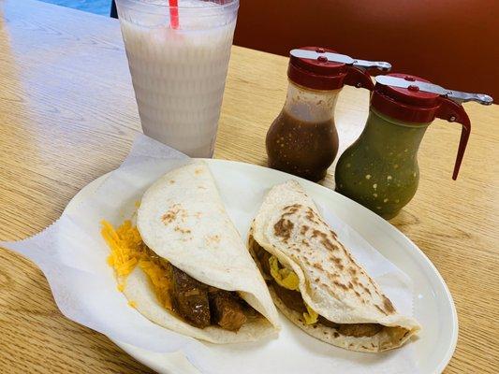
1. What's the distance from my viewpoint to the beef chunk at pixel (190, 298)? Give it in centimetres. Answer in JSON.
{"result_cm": 51.0}
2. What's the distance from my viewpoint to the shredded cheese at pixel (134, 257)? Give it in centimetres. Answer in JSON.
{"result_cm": 54.1}
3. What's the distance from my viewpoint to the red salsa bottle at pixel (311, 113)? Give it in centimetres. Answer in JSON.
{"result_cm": 61.2}
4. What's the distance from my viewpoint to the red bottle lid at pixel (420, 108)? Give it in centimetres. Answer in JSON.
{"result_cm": 54.5}
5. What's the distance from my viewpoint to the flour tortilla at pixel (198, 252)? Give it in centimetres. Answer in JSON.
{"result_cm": 53.1}
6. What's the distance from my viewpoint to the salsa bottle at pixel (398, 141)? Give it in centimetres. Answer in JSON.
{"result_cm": 57.7}
